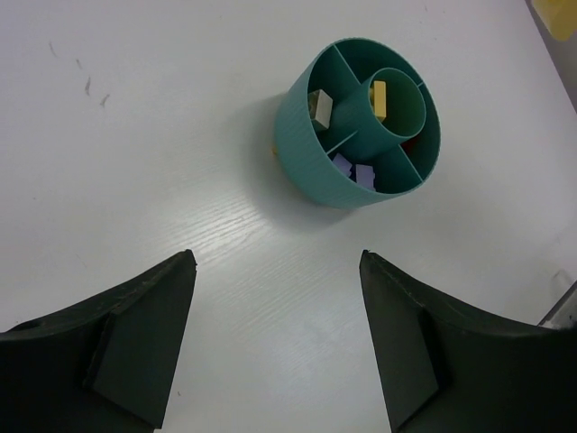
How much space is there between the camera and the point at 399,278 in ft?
0.36

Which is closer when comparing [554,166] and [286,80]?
[286,80]

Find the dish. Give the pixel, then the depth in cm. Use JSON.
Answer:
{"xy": [311, 153], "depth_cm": 29.6}

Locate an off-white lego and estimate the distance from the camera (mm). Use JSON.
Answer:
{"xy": [319, 105], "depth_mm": 317}

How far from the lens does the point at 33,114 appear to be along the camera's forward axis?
0.28m

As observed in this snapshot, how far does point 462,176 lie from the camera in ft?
1.59

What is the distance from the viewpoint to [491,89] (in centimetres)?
55.0

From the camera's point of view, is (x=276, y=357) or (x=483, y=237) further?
(x=483, y=237)

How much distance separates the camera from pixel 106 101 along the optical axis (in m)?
0.31

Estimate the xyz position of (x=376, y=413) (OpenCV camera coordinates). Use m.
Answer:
(0.088, 0.205, 0.365)

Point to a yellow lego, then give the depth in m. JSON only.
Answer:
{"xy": [380, 97], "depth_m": 0.285}

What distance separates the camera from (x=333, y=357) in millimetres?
356

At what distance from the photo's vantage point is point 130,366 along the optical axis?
0.09 metres

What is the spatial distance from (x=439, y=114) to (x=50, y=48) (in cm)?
45.3

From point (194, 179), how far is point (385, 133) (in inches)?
6.90

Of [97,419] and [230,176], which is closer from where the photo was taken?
[97,419]

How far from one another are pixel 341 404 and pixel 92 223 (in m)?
0.29

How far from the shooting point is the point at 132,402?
0.09 meters

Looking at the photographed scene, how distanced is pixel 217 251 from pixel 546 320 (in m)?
0.49

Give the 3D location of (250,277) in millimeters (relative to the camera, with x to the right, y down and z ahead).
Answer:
(-39, 57, 334)
